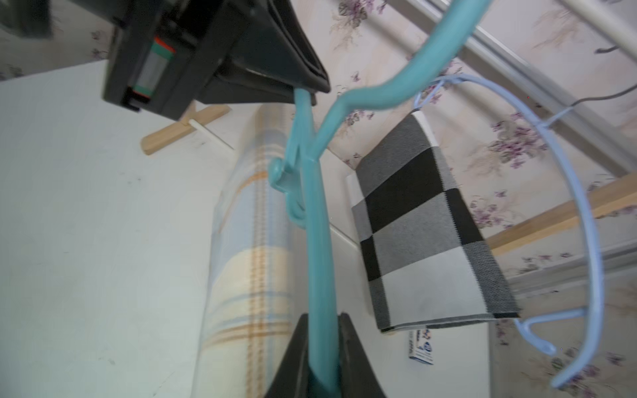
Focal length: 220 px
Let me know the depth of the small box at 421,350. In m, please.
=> 0.45
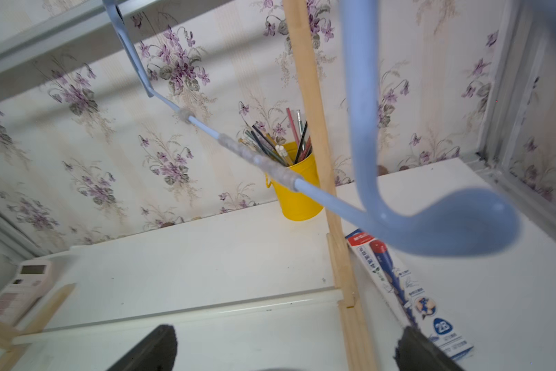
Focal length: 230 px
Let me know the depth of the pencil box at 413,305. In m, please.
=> 0.27
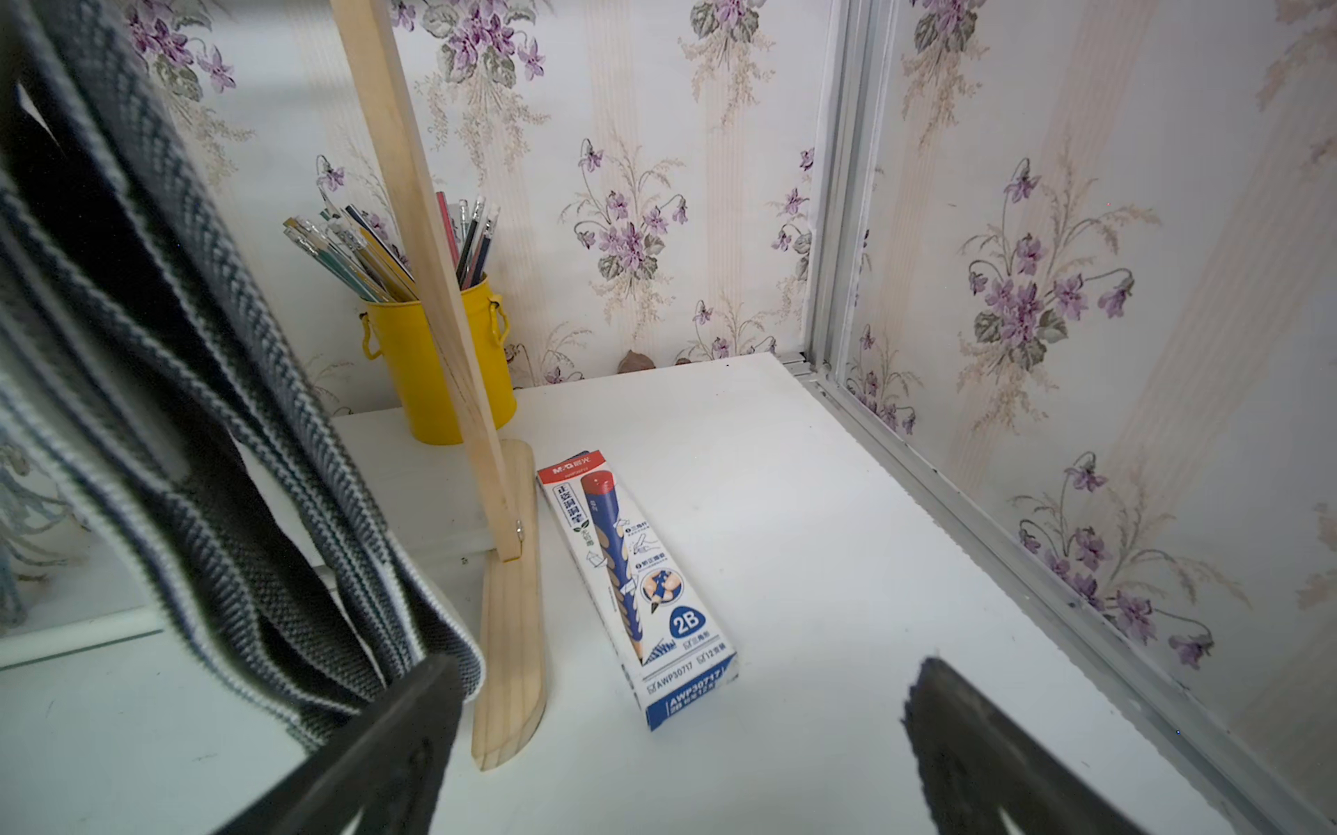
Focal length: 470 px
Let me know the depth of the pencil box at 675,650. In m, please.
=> 0.22
